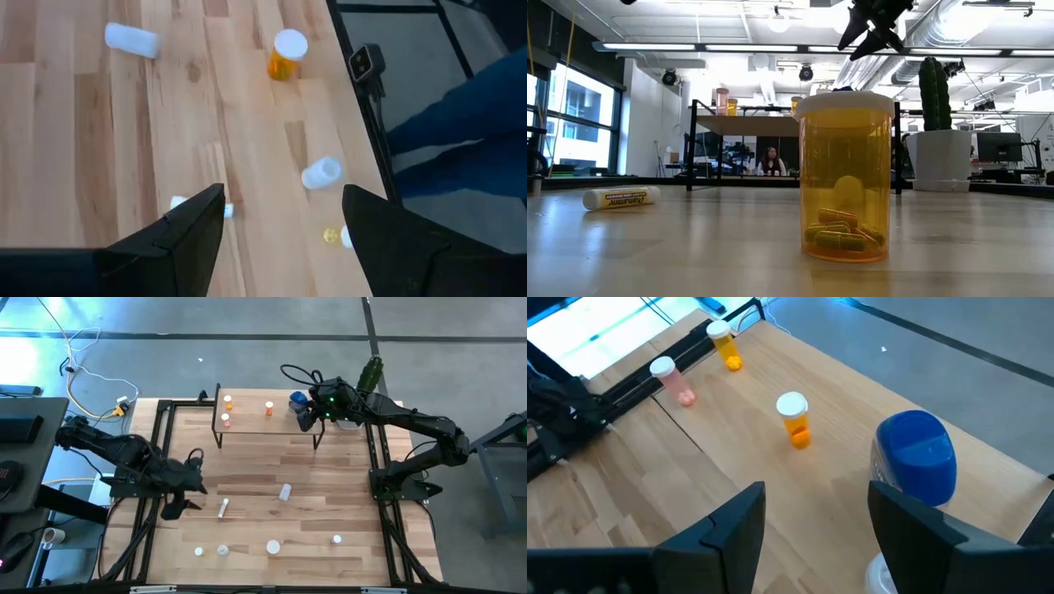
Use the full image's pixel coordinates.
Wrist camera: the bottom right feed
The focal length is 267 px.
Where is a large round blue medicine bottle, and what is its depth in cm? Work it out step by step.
Location: (915, 458)
Edge pixels: (875, 435), (955, 470)
Apparent span = √((955 - 875)² + (470 - 435)²) = 87 px
Real span ≈ 5.4 cm
Distance from the camera = focal length · real span / apparent span = 267 · 5.4 / 87 = 16.6 cm
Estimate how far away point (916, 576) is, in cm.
7.2
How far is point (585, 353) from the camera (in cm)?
204.0
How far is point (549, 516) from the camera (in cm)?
45.9
